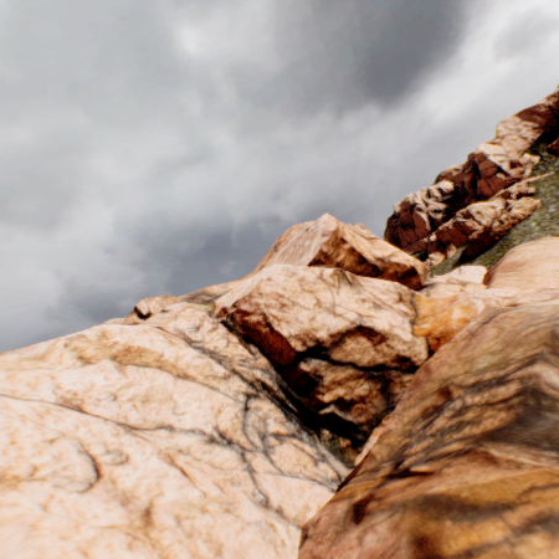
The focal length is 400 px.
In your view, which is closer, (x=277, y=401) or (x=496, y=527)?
(x=496, y=527)

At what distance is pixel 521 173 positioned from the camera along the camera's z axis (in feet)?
250

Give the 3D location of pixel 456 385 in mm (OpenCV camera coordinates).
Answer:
(4687, 2925, 10973)

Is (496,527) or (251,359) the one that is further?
(251,359)

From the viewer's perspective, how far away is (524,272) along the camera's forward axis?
21991 millimetres

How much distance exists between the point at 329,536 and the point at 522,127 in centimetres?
9195

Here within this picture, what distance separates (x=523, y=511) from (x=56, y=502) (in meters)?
7.39

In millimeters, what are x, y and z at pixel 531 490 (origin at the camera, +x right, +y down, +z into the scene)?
(3547, 3030, 5763)

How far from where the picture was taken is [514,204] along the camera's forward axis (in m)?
68.9

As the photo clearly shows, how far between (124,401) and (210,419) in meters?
2.82

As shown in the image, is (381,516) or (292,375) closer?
(381,516)

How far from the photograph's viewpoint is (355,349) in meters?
15.7

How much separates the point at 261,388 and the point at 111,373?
19.6 ft

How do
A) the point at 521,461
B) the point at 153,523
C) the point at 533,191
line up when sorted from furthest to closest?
the point at 533,191, the point at 153,523, the point at 521,461

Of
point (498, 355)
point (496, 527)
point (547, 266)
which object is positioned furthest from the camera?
point (547, 266)

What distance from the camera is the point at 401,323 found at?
57.0 ft

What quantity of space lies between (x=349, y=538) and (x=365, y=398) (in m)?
8.63

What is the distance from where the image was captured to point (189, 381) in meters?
13.5

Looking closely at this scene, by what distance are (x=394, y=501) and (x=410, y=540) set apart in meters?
1.16

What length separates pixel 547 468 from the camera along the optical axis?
19.9 ft

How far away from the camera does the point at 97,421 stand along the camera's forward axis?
382 inches

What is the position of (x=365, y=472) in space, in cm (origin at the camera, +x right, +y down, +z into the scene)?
(227, 519, 1037)

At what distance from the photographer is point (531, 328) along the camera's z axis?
1087cm
